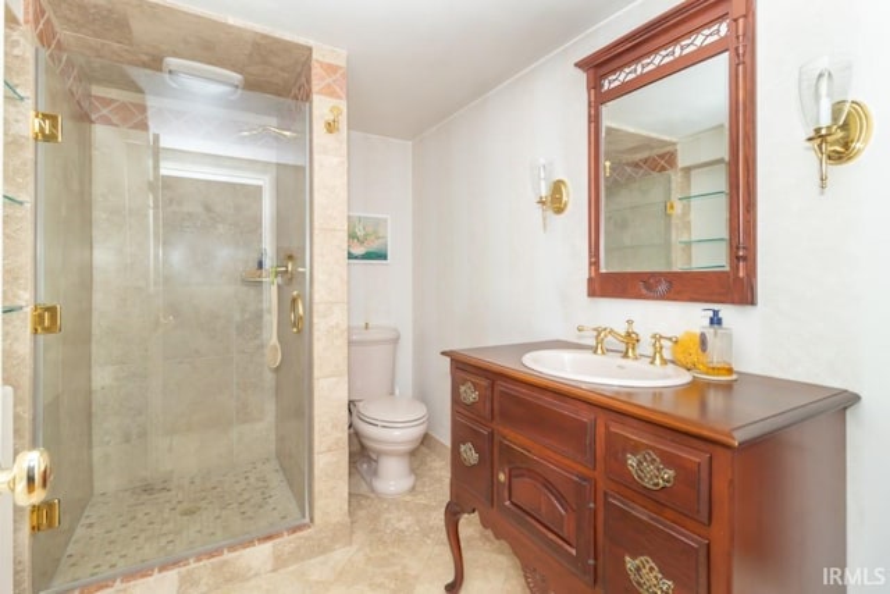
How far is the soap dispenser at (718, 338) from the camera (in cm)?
127.4
